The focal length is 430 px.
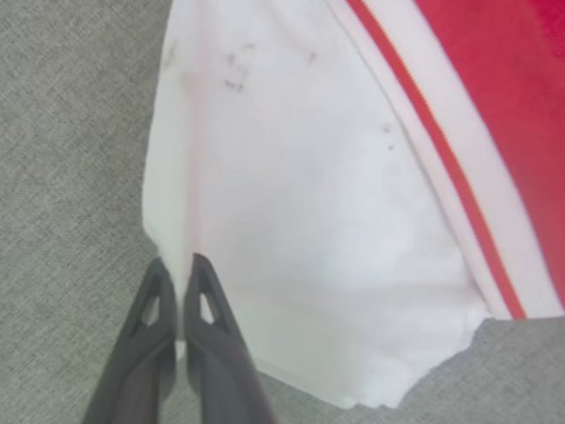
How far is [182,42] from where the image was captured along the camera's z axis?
0.126m

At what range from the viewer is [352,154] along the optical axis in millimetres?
136

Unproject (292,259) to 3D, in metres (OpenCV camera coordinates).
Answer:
(0.003, 0.015, 0.136)

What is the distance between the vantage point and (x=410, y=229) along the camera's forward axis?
141 millimetres

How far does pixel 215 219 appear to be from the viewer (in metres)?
0.132

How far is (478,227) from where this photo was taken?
143mm

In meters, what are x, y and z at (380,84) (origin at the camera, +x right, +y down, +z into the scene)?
(0.029, -0.038, 0.137)

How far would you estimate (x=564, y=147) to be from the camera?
0.142 meters

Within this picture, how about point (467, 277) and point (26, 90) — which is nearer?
point (26, 90)

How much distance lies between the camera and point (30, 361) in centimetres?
12.6

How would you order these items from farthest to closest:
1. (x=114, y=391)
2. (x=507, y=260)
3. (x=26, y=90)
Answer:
1. (x=507, y=260)
2. (x=26, y=90)
3. (x=114, y=391)

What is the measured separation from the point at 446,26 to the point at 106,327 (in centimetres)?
13.9

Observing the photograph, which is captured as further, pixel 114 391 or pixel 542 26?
pixel 542 26

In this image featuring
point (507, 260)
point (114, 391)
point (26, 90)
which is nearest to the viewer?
point (114, 391)

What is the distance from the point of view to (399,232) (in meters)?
0.140

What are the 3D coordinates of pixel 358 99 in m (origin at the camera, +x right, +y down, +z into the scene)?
(0.022, -0.034, 0.136)

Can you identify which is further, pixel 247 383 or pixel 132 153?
pixel 132 153

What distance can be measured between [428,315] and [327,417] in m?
0.047

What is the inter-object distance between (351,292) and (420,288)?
2.2 cm

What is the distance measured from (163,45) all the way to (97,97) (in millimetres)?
26

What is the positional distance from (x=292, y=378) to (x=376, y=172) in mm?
71

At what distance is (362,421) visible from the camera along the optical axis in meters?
0.145

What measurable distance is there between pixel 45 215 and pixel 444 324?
133mm
